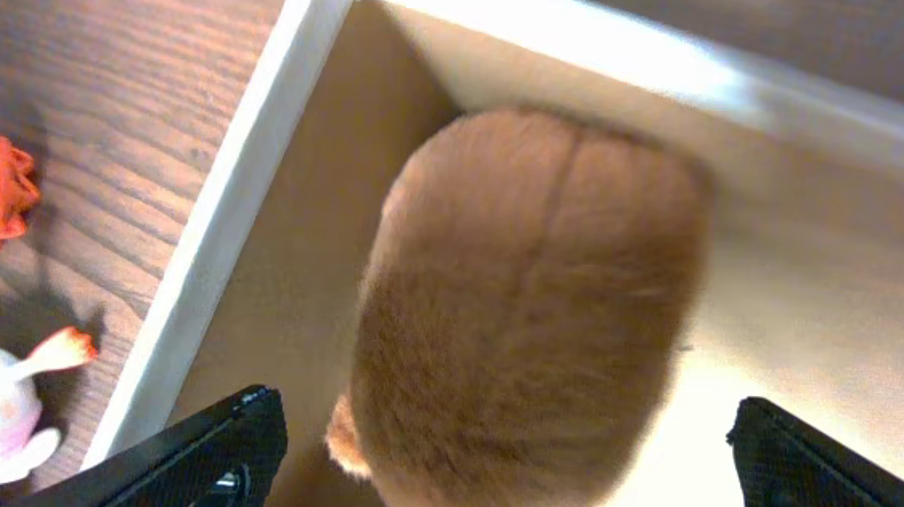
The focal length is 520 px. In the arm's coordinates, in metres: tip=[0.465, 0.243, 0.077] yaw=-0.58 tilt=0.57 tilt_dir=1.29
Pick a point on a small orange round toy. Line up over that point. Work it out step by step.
Small orange round toy: pixel (21, 199)
Going straight down, the gripper lands at: (514, 419)
Gap right in the image ≈ -0.219 m
Gap up in the image ≈ 0.064 m
Image right, in the arm's axes = (cos(yaw), sin(yaw)) = (cos(-0.58), sin(-0.58)) = (0.836, -0.548)
Image up, in the arm's axes = (-sin(yaw), cos(yaw)) = (0.548, 0.836)
Move = gap right × image right + gap up × image up = -0.219 × (0.836, -0.548) + 0.064 × (0.548, 0.836) = (-0.148, 0.174) m
New position = tip + move = (0.465, 0.243) + (-0.148, 0.174) = (0.317, 0.417) m
Distance to move = √((-0.148)² + 0.174²) = 0.228 m
Lined up before the move (within 0.02 m)? 0.228 ≥ 0.02, so no
